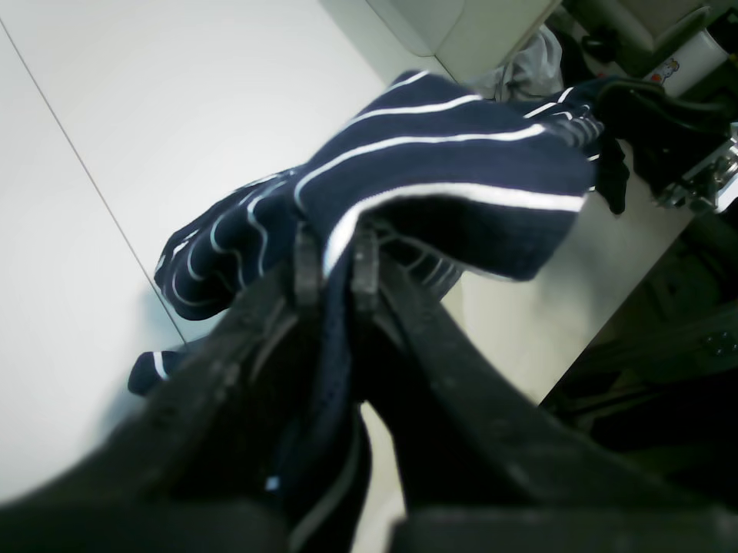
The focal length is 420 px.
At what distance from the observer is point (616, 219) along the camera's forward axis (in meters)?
0.735

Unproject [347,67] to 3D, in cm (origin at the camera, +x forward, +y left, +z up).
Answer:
(56.6, 3.0, 28.2)

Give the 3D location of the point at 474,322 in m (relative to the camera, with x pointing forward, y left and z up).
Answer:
(0.472, -0.116, -0.051)

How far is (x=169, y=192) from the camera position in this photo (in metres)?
0.357

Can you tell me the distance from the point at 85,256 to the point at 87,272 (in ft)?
0.046

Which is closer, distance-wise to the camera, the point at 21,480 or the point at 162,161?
the point at 21,480

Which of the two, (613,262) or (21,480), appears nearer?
(21,480)

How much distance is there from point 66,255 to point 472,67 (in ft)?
2.011

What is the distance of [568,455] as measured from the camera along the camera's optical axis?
5.3cm

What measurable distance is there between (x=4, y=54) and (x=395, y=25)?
0.529m

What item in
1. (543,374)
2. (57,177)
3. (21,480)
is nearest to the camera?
(21,480)

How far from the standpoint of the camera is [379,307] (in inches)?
3.42

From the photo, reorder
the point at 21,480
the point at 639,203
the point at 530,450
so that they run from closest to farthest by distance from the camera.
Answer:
the point at 530,450 < the point at 21,480 < the point at 639,203

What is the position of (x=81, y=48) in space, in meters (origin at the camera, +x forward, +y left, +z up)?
(0.386, 0.280, 0.222)

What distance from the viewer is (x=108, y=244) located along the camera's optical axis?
312mm

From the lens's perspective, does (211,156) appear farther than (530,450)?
Yes

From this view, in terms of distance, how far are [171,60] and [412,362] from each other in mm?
484

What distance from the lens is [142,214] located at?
1.105 ft

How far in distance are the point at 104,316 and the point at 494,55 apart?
62.1 centimetres

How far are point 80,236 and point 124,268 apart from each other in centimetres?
4.1

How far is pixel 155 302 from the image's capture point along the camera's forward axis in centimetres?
31.0

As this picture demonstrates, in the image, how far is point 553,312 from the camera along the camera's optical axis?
545 mm

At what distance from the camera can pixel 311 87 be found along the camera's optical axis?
20.14 inches
